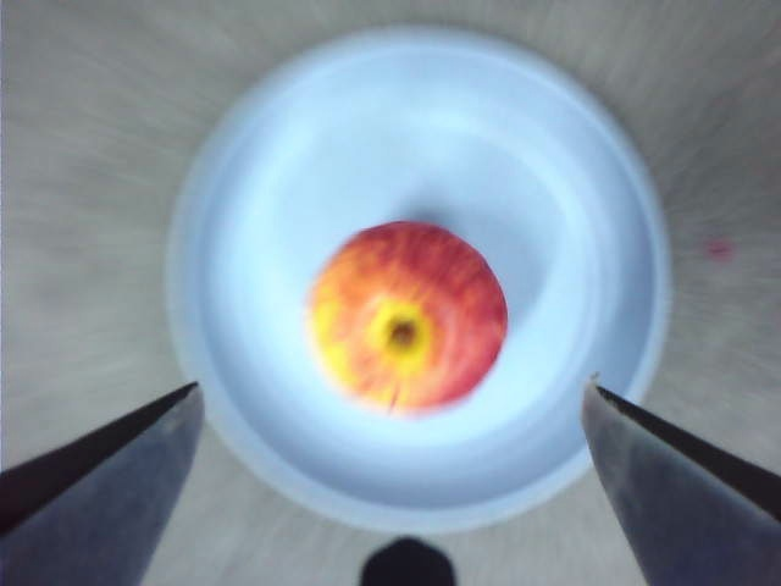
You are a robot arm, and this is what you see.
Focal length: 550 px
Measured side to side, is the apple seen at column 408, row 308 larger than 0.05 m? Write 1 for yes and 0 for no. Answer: 1
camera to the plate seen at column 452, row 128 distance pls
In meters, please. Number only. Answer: 0.246
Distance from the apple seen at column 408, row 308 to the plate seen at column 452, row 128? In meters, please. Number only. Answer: 0.103
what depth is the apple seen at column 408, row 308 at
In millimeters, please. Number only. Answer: 182
